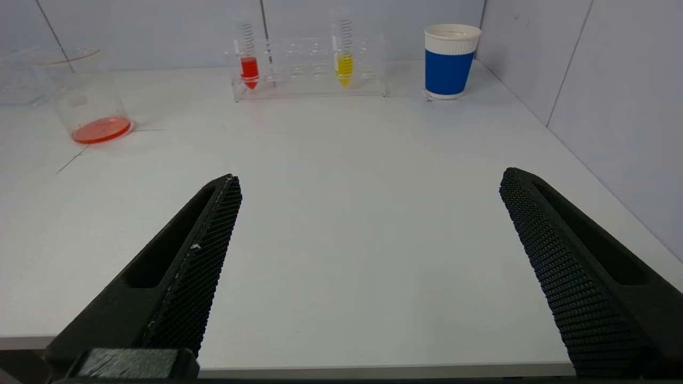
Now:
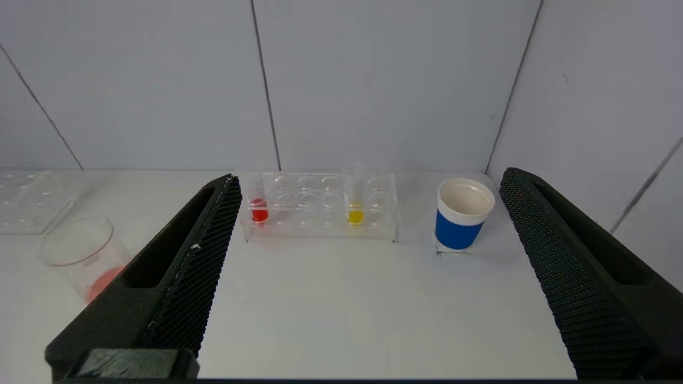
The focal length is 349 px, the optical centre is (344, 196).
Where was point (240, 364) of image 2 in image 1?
[227, 168]
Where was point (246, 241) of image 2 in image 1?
[237, 102]
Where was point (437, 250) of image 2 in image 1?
[428, 99]
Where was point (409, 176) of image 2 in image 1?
[399, 62]
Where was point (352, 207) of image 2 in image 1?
[341, 52]
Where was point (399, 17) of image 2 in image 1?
out of view
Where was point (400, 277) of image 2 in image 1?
[392, 115]
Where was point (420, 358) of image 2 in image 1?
[413, 157]
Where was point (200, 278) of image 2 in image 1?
on the gripper
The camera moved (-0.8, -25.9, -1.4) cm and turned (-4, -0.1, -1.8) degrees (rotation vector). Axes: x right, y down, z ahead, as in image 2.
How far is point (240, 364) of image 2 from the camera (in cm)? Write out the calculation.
Match in image 1: (227, 168)
Lens distortion: small
Corrected for the turn = (227, 168) rotated by (4, 0.1, 1.8) degrees = (228, 140)
Parallax in y = 140 - 364 = -224 px
Pixels from centre = 140 - 196 = -56 px
Depth = (focal length * move down - pixels from centre * move ahead) / parallax = (349 * (-25.9) - (-56) * (-1.4)) / (-224) = (-9039.1 - 78.4) / (-224) = -9117.5 / (-224) = 40.7 cm
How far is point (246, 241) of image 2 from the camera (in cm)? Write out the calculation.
Match in image 1: (237, 102)
Lens distortion: small
Corrected for the turn = (237, 102) rotated by (4, 0.1, 1.8) degrees = (239, 72)
Parallax in y = 72 - 241 = -169 px
Pixels from centre = 72 - 196 = -124 px
Depth = (focal length * move down - pixels from centre * move ahead) / parallax = (349 * (-25.9) - (-124) * (-1.4)) / (-169) = (-9039.1 - 173.6) / (-169) = -9212.7 / (-169) = 54.5 cm
